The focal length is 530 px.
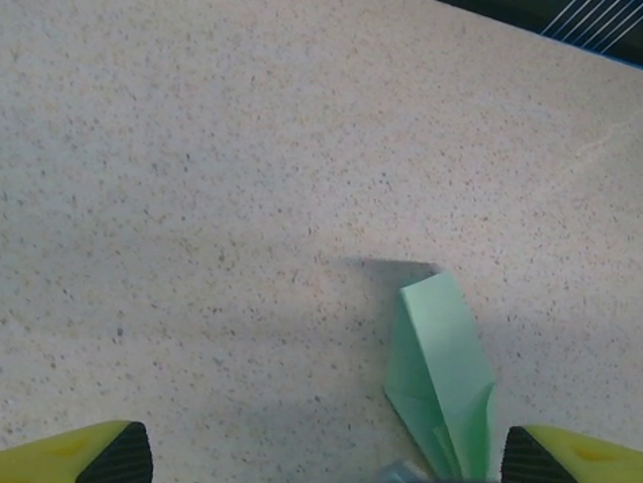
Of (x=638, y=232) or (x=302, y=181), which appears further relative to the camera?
(x=638, y=232)

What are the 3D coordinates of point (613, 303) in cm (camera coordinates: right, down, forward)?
(28.8, 6.2, 51.6)

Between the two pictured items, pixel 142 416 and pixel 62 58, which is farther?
pixel 62 58

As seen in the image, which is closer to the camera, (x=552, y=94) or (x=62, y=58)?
(x=62, y=58)

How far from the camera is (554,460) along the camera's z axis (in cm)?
7.6

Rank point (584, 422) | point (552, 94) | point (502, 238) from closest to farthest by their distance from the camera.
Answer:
point (584, 422) < point (502, 238) < point (552, 94)

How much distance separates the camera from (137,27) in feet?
1.412

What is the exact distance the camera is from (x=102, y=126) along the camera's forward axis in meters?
0.381

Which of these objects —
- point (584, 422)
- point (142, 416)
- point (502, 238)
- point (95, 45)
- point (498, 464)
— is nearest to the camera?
point (142, 416)

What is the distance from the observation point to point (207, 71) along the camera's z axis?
1.444 ft

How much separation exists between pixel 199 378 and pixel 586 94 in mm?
592

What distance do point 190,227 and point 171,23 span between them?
19.1cm

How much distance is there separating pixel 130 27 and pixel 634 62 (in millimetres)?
704

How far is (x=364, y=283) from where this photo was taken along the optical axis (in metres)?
0.411

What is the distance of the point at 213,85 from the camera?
43.5 cm

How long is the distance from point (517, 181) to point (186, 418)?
15.51 inches

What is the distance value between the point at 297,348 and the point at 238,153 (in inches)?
6.28

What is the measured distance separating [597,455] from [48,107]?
0.397 metres

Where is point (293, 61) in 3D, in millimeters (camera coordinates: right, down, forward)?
(-26, -164, 484)

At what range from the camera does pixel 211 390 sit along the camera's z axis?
1.091 ft

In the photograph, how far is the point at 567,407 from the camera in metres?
0.439

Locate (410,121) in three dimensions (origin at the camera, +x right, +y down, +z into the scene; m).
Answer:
(0.086, -0.116, 0.511)

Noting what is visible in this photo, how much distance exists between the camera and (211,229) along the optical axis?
380 millimetres
